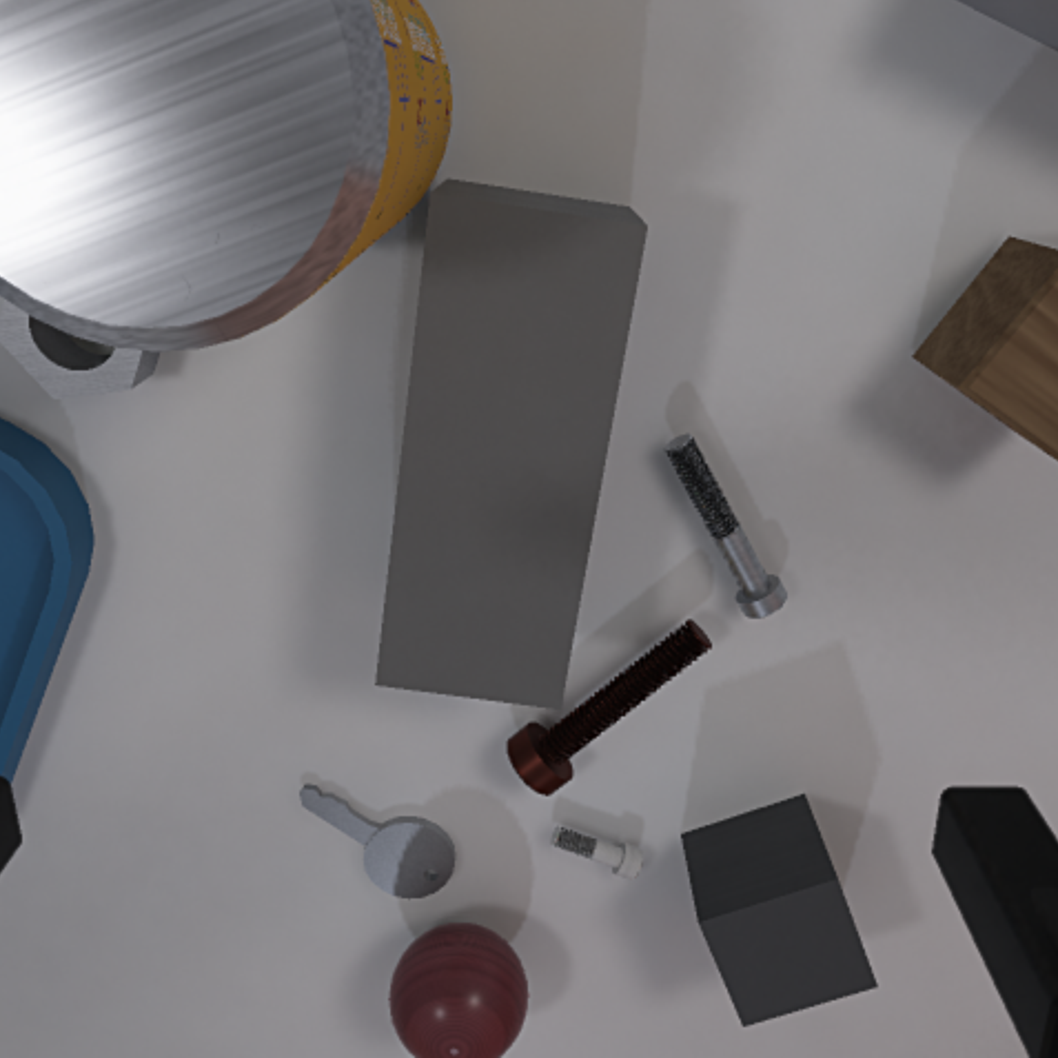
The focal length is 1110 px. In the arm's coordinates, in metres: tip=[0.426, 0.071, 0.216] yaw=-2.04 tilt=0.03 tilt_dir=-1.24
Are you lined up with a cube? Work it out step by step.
Cube: at (1050, 349)
Spot straight below the gripper: (501, 484)
Gap right in the picture ≈ 0.117 m
Gap up in the picture ≈ 0.027 m
Picture right, in the arm's axes = (cos(yaw), sin(yaw)) = (cos(-2.04), sin(-2.04)) = (-0.452, -0.892)
Picture up, in the arm's axes = (-sin(yaw), cos(yaw)) = (0.892, -0.452)
Move = gap right × picture right + gap up × picture up = 0.117 × (-0.452, -0.892) + 0.027 × (0.892, -0.452) = (-0.029, -0.117) m
Target = tip + move = (0.426, 0.071) + (-0.029, -0.117) = (0.397, -0.046) m
Length of the move = √((-0.029)² + (-0.117)²) = 0.121 m
Lined up (within 0.02 m)? 0.121 ≥ 0.02, so no
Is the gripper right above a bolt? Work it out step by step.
Bolt: at (726, 531)
Spot straight below the gripper: (501, 484)
Gap right in the picture ≈ 0.055 m
Gap up in the picture ≈ -0.025 m
Picture right, in the arm's axes = (cos(yaw), sin(yaw)) = (cos(-2.04), sin(-2.04)) = (-0.452, -0.892)
Picture up, in the arm's axes = (-sin(yaw), cos(yaw)) = (0.892, -0.452)
Move = gap right × picture right + gap up × picture up = 0.055 × (-0.452, -0.892) + (-0.025) × (0.892, -0.452) = (-0.047, -0.038) m
Target = tip + move = (0.426, 0.071) + (-0.047, -0.038) = (0.379, 0.033) m
Length of the move = √((-0.047)² + (-0.038)²) = 0.060 m
Lined up (within 0.02 m)? 0.060 ≥ 0.02, so no
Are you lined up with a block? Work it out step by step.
Block: at (504, 438)
Spot straight below the gripper: (501, 484)
Gap right in the picture ≈ 0.000 m
Gap up in the picture ≈ 0.010 m
Picture right, in the arm's axes = (cos(yaw), sin(yaw)) = (cos(-2.04), sin(-2.04)) = (-0.452, -0.892)
Picture up, in the arm's axes = (-sin(yaw), cos(yaw)) = (0.892, -0.452)
Move = gap right × picture right + gap up × picture up = 0.000 × (-0.452, -0.892) + 0.010 × (0.892, -0.452) = (0.009, -0.005) m
Target = tip + move = (0.426, 0.071) + (0.009, -0.005) = (0.435, 0.066) m
Length of the move = √(0.009² + (-0.005)²) = 0.010 m
Lined up (within 0.02 m)? 0.010 < 0.02, so yes
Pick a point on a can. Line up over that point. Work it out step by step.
Can: at (160, 147)
Spot straight below the gripper: (501, 484)
Gap right in the picture ≈ -0.040 m
Gap up in the picture ≈ 0.070 m
Picture right, in the arm's axes = (cos(yaw), sin(yaw)) = (cos(-2.04), sin(-2.04)) = (-0.452, -0.892)
Picture up, in the arm's axes = (-sin(yaw), cos(yaw)) = (0.892, -0.452)
Move = gap right × picture right + gap up × picture up = -0.040 × (-0.452, -0.892) + 0.070 × (0.892, -0.452) = (0.081, 0.004) m
Target = tip + move = (0.426, 0.071) + (0.081, 0.004) = (0.507, 0.075) m
Length of the move = √(0.081² + 0.004²) = 0.081 m
Lined up before the move (within 0.02 m)? 0.081 ≥ 0.02, so no
